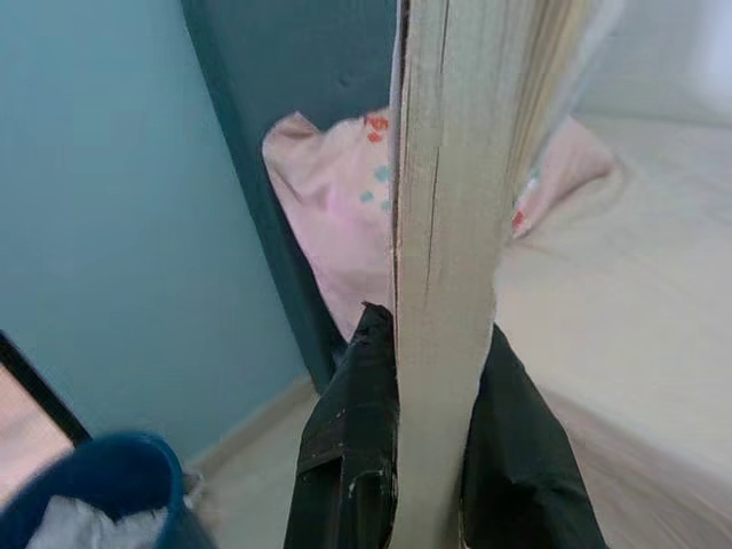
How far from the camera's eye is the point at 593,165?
88.9cm

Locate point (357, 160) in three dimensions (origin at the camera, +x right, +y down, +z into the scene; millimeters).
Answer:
(-18, -182, 750)

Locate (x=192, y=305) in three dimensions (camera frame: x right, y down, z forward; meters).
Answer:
(-0.332, 0.061, 0.878)

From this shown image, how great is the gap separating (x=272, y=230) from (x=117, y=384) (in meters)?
0.397

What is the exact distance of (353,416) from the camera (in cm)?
6.3

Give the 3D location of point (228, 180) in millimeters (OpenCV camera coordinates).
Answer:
(-253, -169, 838)

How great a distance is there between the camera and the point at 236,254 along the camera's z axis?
903 mm

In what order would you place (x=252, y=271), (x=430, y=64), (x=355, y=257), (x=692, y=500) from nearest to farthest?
(x=430, y=64)
(x=692, y=500)
(x=355, y=257)
(x=252, y=271)

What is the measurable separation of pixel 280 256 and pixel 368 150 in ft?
0.890

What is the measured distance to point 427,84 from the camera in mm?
62

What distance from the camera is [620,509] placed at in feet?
1.772

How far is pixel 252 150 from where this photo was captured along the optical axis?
2.492 ft

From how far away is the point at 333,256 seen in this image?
735mm

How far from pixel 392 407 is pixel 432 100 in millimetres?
42

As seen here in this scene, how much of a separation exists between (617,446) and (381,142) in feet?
1.796

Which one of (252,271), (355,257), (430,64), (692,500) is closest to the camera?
(430,64)

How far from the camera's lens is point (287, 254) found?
0.867 meters

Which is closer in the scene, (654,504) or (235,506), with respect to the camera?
(654,504)

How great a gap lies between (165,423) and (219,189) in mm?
483

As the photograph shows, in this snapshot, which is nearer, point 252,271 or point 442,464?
point 442,464

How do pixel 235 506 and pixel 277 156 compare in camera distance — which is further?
pixel 235 506

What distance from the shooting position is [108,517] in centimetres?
83.3
